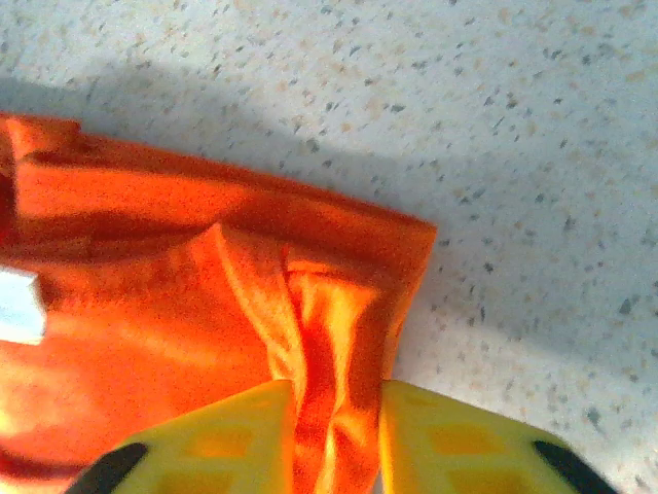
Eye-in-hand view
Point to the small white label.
column 22, row 304
